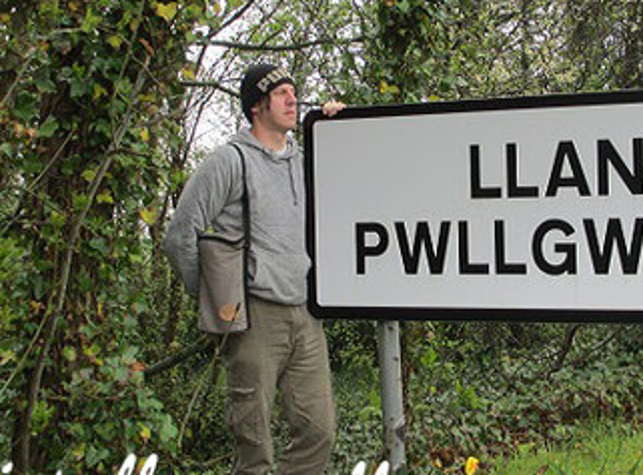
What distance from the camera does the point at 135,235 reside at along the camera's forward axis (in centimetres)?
343

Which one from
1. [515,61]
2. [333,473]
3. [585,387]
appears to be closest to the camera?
[333,473]

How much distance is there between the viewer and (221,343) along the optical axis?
366 centimetres

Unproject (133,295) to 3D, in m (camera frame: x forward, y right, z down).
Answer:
(3.36, -0.64, 0.19)

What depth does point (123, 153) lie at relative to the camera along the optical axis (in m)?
3.26

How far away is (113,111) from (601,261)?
1.72 m

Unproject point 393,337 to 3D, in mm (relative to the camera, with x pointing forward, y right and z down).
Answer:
(3819, 297, 404)

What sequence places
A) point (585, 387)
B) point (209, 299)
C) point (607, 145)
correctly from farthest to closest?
point (585, 387)
point (209, 299)
point (607, 145)

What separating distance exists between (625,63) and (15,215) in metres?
5.76

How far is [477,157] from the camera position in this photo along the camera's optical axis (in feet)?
10.5

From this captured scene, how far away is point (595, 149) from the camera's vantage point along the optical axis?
304 centimetres

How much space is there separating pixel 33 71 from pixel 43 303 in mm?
758

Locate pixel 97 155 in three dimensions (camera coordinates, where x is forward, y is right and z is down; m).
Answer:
(3.29, -0.76, -0.29)

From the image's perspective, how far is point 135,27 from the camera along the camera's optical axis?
3169mm

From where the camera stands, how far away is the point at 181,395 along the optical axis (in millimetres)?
6454

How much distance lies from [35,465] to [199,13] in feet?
5.38

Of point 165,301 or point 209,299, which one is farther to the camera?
point 165,301

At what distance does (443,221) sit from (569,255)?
466mm

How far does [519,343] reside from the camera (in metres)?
7.99

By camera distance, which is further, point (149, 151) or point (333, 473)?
point (333, 473)

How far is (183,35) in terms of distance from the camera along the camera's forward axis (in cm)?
335

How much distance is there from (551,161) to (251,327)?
52.7 inches

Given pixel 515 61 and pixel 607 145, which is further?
pixel 515 61
